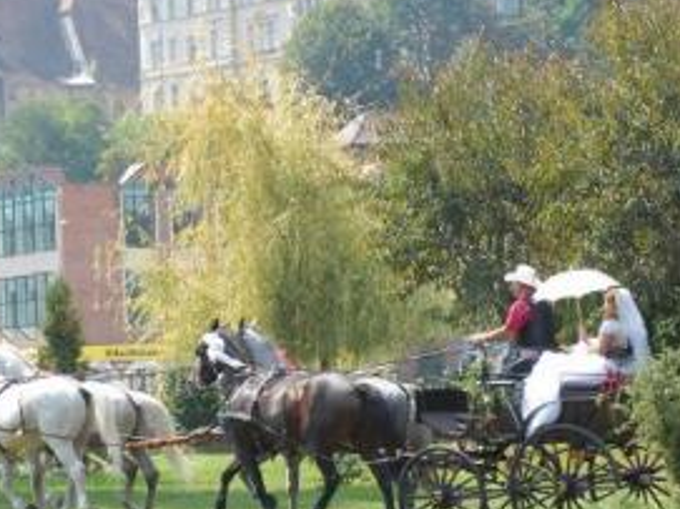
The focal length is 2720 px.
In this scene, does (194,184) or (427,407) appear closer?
(427,407)

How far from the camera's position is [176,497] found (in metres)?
33.0

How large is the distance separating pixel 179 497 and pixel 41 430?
5.77 metres

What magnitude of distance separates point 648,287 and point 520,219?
5.51m

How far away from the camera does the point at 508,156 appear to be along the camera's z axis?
46.4 metres

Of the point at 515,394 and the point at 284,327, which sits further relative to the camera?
the point at 284,327

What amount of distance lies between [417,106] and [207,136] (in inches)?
160

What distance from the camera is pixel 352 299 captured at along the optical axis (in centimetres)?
4550

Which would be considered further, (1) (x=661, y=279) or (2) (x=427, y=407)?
(1) (x=661, y=279)

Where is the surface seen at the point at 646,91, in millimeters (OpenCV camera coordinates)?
(4590, -2445, 40845)

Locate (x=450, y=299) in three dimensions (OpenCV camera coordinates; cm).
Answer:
(212, 87, 5221)

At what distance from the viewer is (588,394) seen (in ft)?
74.4

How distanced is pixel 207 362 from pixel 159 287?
22.8 meters

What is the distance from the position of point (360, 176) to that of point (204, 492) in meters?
16.0

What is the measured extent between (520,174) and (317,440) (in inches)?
836

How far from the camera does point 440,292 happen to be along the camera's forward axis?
162 ft

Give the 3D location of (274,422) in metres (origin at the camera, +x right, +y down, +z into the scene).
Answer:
(-0.60, 1.56, 25.17)

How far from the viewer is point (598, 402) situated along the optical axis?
22.6 meters

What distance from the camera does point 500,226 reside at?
4665 cm

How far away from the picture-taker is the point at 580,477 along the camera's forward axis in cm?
2231

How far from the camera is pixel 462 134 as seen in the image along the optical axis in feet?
155
